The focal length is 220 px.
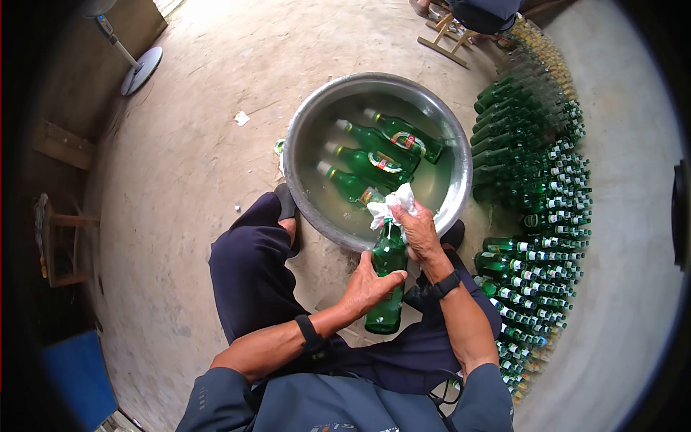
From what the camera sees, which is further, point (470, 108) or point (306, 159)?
point (470, 108)

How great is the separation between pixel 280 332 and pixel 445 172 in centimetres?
54.6

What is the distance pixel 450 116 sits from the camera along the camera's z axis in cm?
50.7

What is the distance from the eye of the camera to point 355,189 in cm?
54.0

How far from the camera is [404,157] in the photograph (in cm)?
55.3

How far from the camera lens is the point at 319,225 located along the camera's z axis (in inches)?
18.35

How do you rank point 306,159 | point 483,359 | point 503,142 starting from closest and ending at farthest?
1. point 483,359
2. point 306,159
3. point 503,142

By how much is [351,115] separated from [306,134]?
14.0 cm

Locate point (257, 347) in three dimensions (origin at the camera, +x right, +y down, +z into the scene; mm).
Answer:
(-148, 203, 276)

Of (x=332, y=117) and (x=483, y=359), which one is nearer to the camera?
(x=483, y=359)

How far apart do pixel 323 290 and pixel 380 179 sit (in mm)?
445

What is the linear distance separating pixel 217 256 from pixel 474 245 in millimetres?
920

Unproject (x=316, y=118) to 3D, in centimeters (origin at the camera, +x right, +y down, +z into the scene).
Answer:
(-8.9, -24.4, 50.7)

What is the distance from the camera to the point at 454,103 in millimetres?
892

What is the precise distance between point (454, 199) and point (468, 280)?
22.1 cm

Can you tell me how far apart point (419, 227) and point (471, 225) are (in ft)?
2.027

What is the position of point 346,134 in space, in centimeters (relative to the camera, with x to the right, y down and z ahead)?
(-1.7, -21.3, 54.7)

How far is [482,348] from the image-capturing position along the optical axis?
0.900 ft

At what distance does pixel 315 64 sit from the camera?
798 millimetres

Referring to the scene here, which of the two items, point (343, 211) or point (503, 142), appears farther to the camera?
point (503, 142)

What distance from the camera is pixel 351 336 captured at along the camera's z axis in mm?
753

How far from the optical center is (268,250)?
0.315 meters

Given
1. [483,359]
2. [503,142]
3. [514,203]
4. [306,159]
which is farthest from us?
[514,203]
